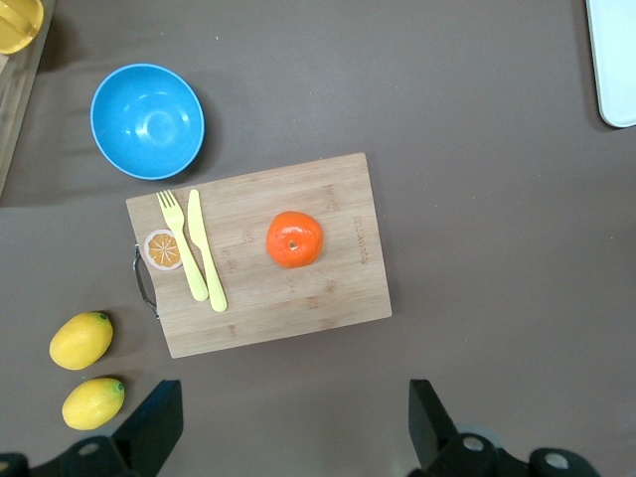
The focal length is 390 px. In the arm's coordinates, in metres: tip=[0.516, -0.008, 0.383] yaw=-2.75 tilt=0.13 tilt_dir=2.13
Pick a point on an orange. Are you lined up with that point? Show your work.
Orange: at (295, 239)
Going straight down, the gripper lands at: (307, 237)
Gap right in the picture ≈ -0.014 m
Gap up in the picture ≈ -0.003 m
Picture right, in the arm's axes = (cos(yaw), sin(yaw)) = (cos(-2.75), sin(-2.75)) = (-0.924, -0.382)
Picture up, in the arm's axes = (-sin(yaw), cos(yaw)) = (0.382, -0.924)
Move = gap right × picture right + gap up × picture up = -0.014 × (-0.924, -0.382) + (-0.003) × (0.382, -0.924) = (0.012, 0.008) m
New position = tip + move = (0.516, -0.008) + (0.012, 0.008) = (0.528, 0.000) m
Distance to move = √(0.012² + 0.008²) = 0.014 m
Lined up (within 0.02 m)? 0.014 < 0.02, so yes
